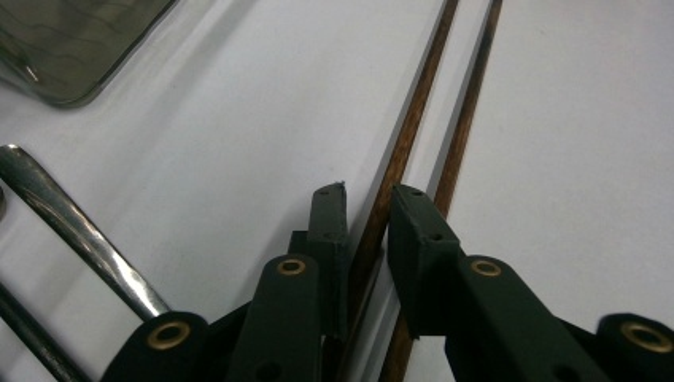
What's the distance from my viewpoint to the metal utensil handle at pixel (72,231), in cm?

Estimated at 10.8 cm.

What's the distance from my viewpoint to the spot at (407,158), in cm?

Estimated at 12.7 cm.

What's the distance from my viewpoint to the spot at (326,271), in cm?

Estimated at 7.5 cm.

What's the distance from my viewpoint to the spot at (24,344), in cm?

Estimated at 9.5 cm.

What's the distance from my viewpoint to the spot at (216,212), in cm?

Estimated at 11.4 cm.

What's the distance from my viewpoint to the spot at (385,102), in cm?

Estimated at 13.7 cm.

